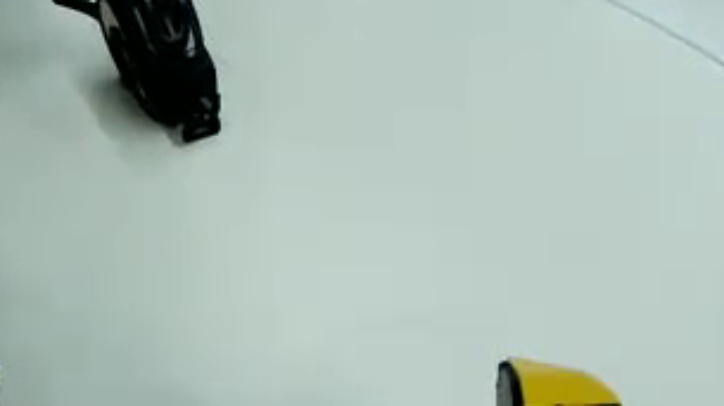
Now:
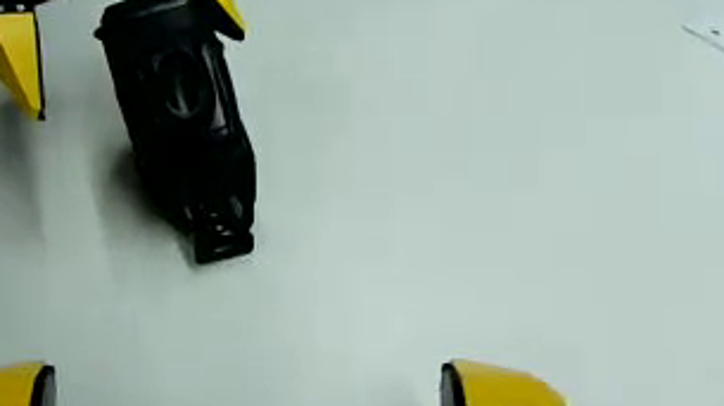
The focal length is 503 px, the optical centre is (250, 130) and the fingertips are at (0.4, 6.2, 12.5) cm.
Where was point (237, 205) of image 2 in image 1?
[207, 102]
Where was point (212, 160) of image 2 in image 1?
[187, 72]
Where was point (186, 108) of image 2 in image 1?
[173, 33]
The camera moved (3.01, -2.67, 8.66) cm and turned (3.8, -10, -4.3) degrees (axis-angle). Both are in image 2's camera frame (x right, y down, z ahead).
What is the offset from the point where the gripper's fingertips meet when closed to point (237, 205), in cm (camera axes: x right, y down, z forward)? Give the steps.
In image 1: (207, 102)
Lens distortion: small
Corrected for the turn = (207, 102) rotated by (-3.8, 10, 4.3) degrees = (296, 136)
Disparity in y = 136 − 205 = -69 px
Pixels from centre = 136 − 130 = 6 px
Depth = (focal length × move down − pixels from centre × move ahead) / disparity = (503 × (-2.67) − 6 × 8.66) / (-69) = (-1343.01 − 51.96) / (-69) = -1394.97 / (-69) = 20.2 cm
Right of the camera = (x − centre x) × depth / focal length = (237 − 250) × 20.2 / 503 = -0.5 cm
Down from the camera = (y − centre y) × depth / focal length = (205 − 130) × 20.2 / 503 = 3.0 cm
Offset = (right, down, depth) − fingertips = (-0.5, 3.0, 20.2) − (0.4, 6.2, 12.5) = (-0.9, -3.2, 7.7) cm
Between the fingers? no
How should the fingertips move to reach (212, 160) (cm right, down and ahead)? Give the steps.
In image 1: (187, 72)
Lens distortion: small
Corrected for the turn = (187, 72) rotated by (-3.8, 10, 4.3) degrees = (278, 105)
Disparity in x = 278 − 212 = 66 px
Pixels from centre = 278 − 250 = 28 px
Depth = (focal length × move right − pixels from centre × move ahead) / disparity = (503 × 3.01 − 28 × 8.66) / 66 = (1514.03 − 242.48) / 66 = 1271.55 / 66 = 19.3 cm
Right of the camera = (x − centre x) × depth / focal length = (212 − 250) × 19.3 / 503 = -1.5 cm
Down from the camera = (y − centre y) × depth / focal length = (160 − 130) × 19.3 / 503 = 1.2 cm
Offset = (right, down, depth) − fingertips = (-1.5, 1.2, 19.3) − (0.4, 6.2, 12.5) = (-1.9, -5.0, 6.8) cm
Between the fingers? no
